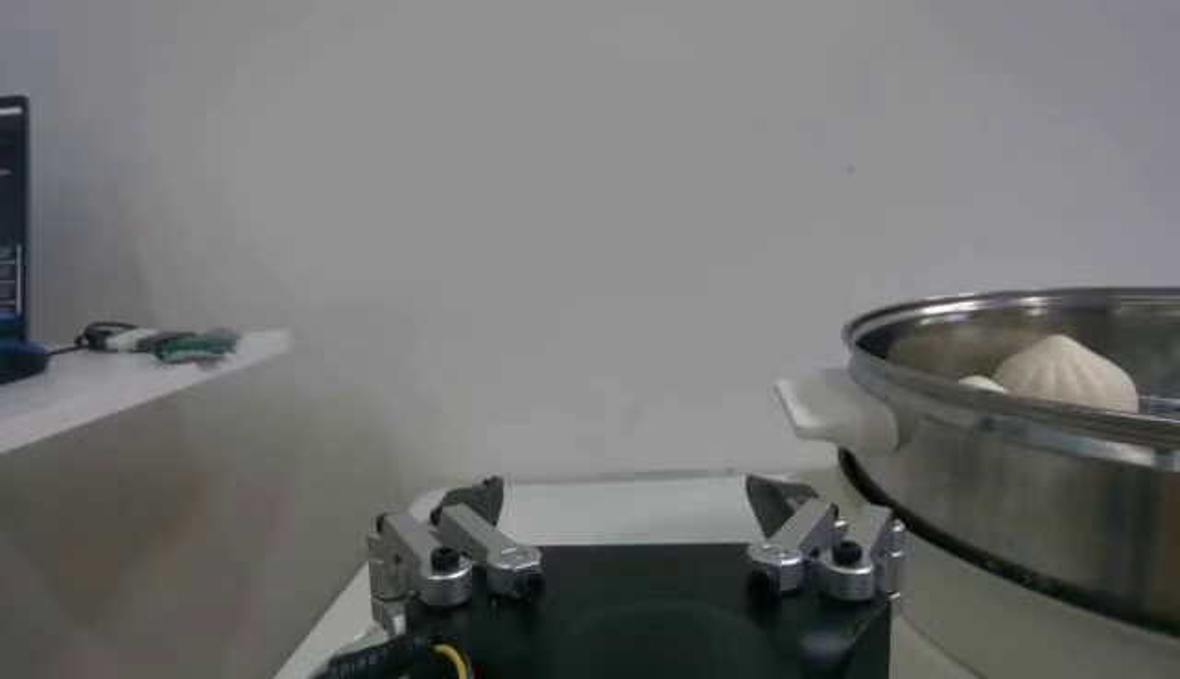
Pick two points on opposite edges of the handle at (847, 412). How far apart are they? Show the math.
True size: about 4.8 cm
Opposite edges: (786, 412), (891, 412)
Size in pixels = 891 - 786 = 105 px
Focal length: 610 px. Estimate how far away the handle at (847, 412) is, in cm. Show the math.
Depth = focal length * true size / size in pixels = 610 * 4.8 / 105 = 27.9 cm
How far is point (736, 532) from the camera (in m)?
0.56
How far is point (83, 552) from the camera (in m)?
0.78
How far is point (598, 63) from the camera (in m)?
0.61
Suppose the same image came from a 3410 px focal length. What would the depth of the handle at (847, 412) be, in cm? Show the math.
Depth = focal length * true size / size in pixels = 3410 * 4.8 / 105 = 155.9 cm
